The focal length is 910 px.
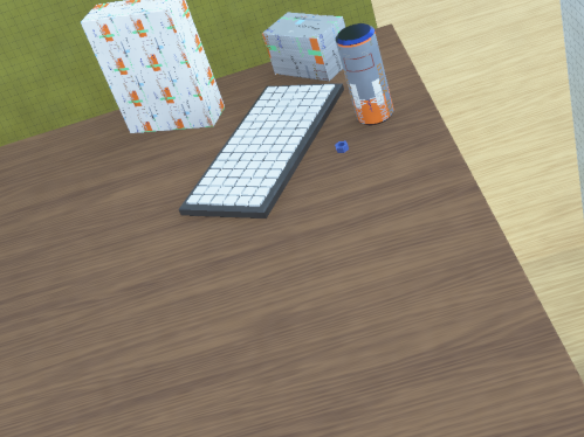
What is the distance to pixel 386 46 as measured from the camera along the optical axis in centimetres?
143.2

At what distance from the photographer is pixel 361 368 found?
0.914 meters

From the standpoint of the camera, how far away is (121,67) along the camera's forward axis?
4.445ft

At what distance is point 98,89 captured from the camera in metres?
1.867

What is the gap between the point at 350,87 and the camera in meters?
1.234

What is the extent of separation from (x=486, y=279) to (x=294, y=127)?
0.422m

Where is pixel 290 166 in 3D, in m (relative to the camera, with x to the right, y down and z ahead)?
(-0.002, -0.069, 1.213)

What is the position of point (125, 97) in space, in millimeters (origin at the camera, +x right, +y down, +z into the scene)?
(-254, -186, 1391)

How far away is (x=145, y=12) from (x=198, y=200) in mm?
290

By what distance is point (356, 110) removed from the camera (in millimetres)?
1257

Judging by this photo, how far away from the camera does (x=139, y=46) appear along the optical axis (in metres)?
1.320

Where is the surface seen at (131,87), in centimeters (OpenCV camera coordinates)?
(-24.3, -19.9, 137.4)

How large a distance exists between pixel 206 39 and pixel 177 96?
504 millimetres

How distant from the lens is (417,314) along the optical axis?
951 mm

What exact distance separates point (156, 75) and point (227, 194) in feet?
0.862

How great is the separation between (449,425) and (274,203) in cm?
43.3

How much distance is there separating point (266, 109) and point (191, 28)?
160mm

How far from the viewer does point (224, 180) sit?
1224mm
